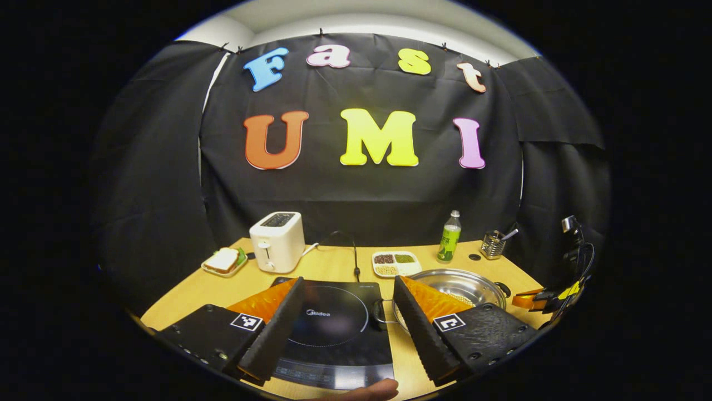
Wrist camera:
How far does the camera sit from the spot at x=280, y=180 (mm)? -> 714 millimeters
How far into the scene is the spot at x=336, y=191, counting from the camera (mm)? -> 740 millimeters
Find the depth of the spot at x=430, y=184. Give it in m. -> 0.717 meters
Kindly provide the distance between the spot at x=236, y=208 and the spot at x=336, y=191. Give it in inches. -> 19.7 inches
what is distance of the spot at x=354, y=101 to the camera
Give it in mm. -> 668 millimeters
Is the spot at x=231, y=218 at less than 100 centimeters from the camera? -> yes
